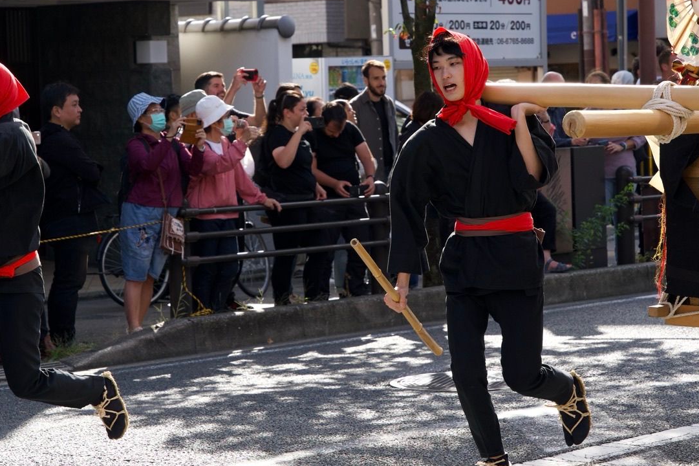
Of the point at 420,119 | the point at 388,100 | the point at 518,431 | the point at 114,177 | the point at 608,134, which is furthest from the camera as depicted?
the point at 114,177

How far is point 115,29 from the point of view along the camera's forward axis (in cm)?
1579

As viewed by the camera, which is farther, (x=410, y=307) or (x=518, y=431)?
(x=410, y=307)

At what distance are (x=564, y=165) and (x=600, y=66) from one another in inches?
543

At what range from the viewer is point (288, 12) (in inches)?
1444

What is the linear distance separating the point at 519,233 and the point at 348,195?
19.9 feet

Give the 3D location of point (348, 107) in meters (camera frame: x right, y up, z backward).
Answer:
(-0.01, 1.01, -12.08)

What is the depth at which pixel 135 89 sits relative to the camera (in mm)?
15821

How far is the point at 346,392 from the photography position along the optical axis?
28.6 ft

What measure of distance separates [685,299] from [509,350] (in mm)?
1224

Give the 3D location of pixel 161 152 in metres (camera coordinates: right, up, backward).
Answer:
(-1.35, 0.58, -10.85)

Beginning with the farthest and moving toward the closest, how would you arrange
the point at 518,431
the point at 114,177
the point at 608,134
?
the point at 114,177 > the point at 518,431 > the point at 608,134

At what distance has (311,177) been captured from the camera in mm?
11871

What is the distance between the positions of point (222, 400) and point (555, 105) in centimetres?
327

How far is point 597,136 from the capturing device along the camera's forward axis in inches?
233

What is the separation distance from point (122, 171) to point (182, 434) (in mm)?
4231

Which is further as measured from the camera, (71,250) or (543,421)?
(71,250)

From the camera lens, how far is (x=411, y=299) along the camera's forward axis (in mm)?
12199

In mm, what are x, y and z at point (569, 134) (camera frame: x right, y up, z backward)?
(877, 392, -5973)

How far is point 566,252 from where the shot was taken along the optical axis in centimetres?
1356

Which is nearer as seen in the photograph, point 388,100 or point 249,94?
point 388,100

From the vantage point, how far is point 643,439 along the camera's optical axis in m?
7.19

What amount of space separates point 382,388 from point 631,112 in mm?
3200
